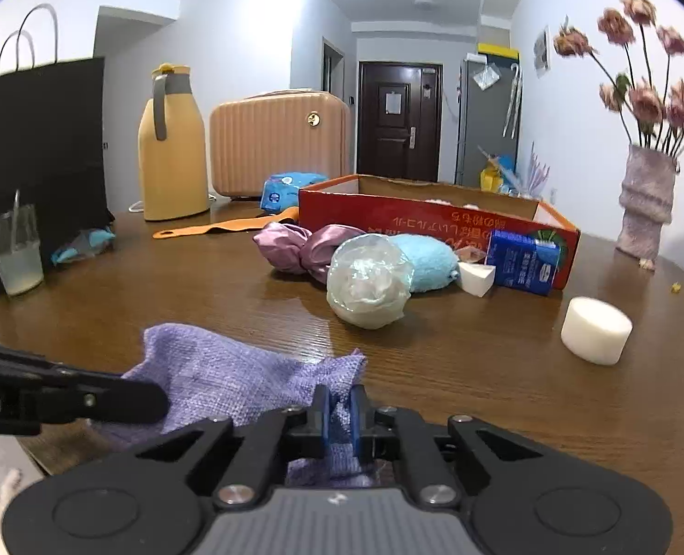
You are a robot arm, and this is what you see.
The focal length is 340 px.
depth of point column 420, row 390	18.5 centimeters
depth of point column 346, row 548	3.8 centimeters
depth of point column 172, row 320	25.1 centimeters
depth of point column 348, row 27	378.9 centimeters
depth of point column 147, row 67	279.9 centimeters
depth of point column 459, row 36	364.9 centimeters
point column 65, row 269 camera distance	36.8 centimeters
est. distance point column 346, row 548 to point column 172, row 320	25.4 centimeters
